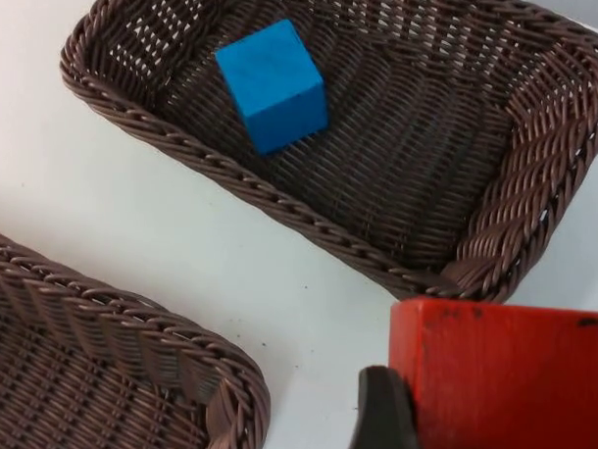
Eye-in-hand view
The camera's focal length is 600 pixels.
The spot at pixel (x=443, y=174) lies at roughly 15 in from the camera.
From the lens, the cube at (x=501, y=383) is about 4 in away.
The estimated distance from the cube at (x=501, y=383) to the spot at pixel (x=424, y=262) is 10 in.
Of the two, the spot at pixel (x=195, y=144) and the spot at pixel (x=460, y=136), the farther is the spot at pixel (x=460, y=136).
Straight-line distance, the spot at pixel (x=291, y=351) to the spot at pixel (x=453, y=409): 10 in.
